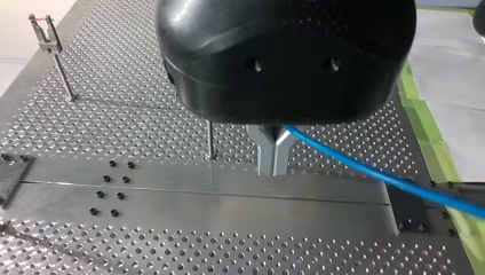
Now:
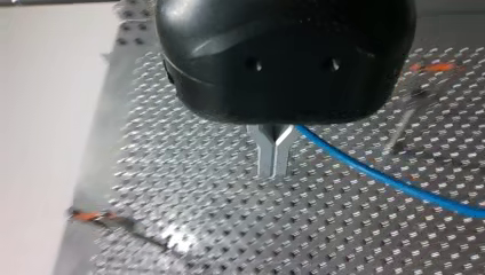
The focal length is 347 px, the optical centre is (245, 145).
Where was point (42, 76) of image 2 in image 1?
out of view
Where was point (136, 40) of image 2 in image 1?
out of view
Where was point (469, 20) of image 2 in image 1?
[286, 206]
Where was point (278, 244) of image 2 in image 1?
out of view
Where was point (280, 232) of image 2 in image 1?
out of view
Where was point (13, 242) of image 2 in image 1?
out of view
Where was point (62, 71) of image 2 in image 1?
out of view
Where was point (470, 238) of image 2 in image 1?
out of view
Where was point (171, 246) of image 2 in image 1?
out of view
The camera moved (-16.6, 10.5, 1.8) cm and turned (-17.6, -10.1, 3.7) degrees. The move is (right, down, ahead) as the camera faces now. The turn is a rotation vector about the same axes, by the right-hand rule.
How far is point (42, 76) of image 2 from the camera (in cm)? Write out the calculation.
In image 1: out of view, so can't triangulate
Depth ≈ 58.6 cm
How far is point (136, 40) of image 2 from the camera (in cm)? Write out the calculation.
In image 1: out of view, so can't triangulate
Depth ≈ 56.8 cm
